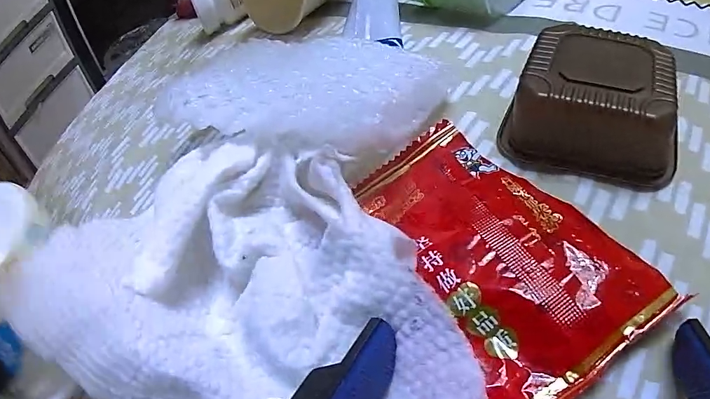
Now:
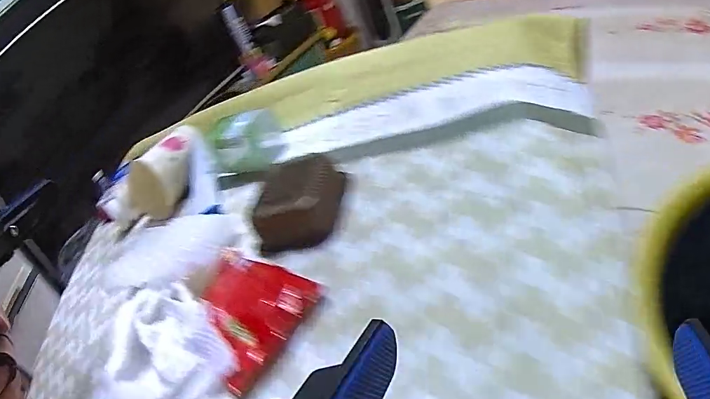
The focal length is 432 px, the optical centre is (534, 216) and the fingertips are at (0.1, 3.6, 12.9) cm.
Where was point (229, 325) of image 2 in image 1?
[443, 286]
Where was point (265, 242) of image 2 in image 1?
[525, 140]
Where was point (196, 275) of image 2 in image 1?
[366, 155]
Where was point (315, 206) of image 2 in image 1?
[663, 120]
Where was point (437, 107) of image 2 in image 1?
out of view
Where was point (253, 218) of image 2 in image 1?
[520, 90]
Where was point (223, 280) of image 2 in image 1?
[431, 184]
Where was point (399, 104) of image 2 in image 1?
out of view
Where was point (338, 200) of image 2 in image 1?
[674, 125]
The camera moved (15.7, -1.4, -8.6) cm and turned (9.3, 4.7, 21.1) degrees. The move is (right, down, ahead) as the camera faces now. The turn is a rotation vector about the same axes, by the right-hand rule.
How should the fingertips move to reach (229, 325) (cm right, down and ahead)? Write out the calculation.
Same point in image 1: (443, 286)
Lens distortion: too large to triangulate
Depth ~ 19.2 cm
Right of the camera ~ -17.1 cm
Down from the camera ~ 6.1 cm
Offset = (right, down, depth) - fingertips = (-17.1, 6.1, 19.2) - (0.1, 3.6, 12.9) = (-17.2, 2.5, 6.3) cm
Is that point where the fingertips would close? no
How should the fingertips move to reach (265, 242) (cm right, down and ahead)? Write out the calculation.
Same point in image 1: (525, 140)
Lens distortion: too large to triangulate
Depth ~ 24.3 cm
Right of the camera ~ -17.6 cm
Down from the camera ~ 1.8 cm
Offset = (right, down, depth) - fingertips = (-17.6, 1.8, 24.3) - (0.1, 3.6, 12.9) = (-17.7, -1.8, 11.4) cm
Is that point where the fingertips would close? no
